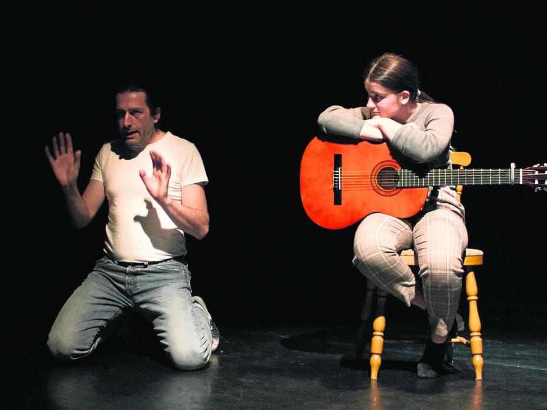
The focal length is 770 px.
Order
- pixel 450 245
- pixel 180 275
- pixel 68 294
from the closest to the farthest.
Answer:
pixel 450 245
pixel 180 275
pixel 68 294

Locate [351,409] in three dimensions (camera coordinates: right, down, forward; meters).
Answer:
(0.25, 0.66, 2.49)

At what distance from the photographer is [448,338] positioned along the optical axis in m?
2.97

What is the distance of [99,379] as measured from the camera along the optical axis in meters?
2.91

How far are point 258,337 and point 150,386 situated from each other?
95 centimetres

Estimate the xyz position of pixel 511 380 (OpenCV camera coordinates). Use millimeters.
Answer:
(892, 657, 2857)

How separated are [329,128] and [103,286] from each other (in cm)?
117

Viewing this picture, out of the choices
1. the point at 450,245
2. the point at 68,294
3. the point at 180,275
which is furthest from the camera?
the point at 68,294

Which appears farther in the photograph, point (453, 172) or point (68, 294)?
point (68, 294)

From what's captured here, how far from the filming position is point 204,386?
2808 millimetres

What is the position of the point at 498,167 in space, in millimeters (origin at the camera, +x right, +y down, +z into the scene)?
(1275, -216, 4330)

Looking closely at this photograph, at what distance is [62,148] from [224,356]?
3.61 feet

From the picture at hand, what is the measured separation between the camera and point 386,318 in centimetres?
422

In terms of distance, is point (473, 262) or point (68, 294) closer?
point (473, 262)

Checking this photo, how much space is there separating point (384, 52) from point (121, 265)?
7.26ft

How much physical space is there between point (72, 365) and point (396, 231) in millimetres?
1401

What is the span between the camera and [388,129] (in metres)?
2.87

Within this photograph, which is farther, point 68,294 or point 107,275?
point 68,294

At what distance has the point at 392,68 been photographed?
9.49ft

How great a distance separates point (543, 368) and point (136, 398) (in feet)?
5.21

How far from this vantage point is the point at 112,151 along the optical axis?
11.2ft

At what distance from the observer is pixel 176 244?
331 centimetres

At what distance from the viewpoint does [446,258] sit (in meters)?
2.76
